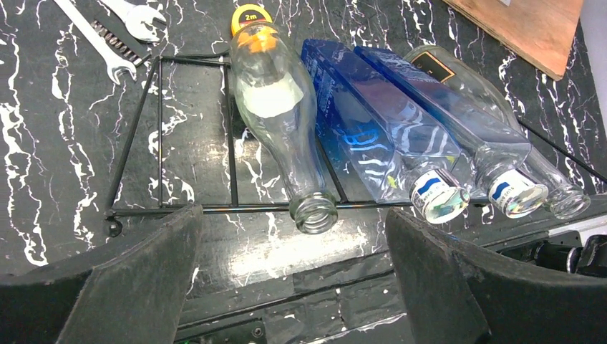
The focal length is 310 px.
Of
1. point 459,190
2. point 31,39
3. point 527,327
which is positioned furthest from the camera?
point 31,39

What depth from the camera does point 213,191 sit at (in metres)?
0.408

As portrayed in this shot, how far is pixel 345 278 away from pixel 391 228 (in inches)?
13.45

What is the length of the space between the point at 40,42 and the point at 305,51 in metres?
0.321

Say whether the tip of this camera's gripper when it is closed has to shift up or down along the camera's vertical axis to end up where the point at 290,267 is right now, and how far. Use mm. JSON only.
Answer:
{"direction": "down", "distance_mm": 111}

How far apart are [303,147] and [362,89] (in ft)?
0.298

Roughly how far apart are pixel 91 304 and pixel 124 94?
383 mm

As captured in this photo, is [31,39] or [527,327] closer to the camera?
[527,327]

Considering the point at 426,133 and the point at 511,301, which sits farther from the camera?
the point at 426,133

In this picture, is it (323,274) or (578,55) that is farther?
(578,55)

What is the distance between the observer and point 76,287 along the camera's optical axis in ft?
0.214

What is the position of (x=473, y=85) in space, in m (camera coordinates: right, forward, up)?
(0.210, 0.367, 0.107)

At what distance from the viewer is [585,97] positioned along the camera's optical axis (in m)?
0.628

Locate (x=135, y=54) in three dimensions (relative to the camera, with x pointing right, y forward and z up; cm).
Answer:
(-20.6, 38.9, 15.2)

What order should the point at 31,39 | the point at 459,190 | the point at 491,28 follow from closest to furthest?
the point at 459,190 → the point at 31,39 → the point at 491,28

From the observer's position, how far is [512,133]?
0.844 feet

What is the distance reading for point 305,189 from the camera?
21.0cm

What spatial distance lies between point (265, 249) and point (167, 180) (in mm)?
156

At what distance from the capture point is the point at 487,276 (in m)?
0.071

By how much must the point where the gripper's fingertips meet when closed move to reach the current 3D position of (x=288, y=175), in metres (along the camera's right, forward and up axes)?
(-0.005, 0.077, 0.018)

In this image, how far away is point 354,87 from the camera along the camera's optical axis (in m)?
0.292

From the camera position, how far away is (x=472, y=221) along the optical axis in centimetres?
52.3

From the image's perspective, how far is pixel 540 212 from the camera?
0.569 meters

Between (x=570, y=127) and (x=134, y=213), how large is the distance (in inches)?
31.08

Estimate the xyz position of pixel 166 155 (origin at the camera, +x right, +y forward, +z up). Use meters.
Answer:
(-0.169, 0.396, 0.025)

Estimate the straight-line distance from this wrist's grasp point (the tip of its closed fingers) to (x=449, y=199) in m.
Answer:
0.119

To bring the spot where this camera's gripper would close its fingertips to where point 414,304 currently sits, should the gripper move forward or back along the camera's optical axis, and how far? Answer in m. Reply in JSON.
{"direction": "back", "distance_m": 0.036}
